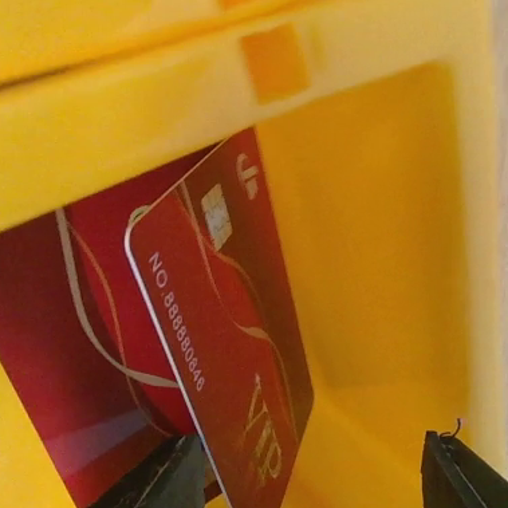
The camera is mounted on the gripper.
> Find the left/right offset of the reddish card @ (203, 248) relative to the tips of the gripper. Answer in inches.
left 0.8
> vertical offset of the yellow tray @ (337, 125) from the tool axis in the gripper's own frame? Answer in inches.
up 2.2
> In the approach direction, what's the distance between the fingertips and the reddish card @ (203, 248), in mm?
14
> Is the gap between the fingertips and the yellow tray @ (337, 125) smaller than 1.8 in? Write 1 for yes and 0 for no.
0
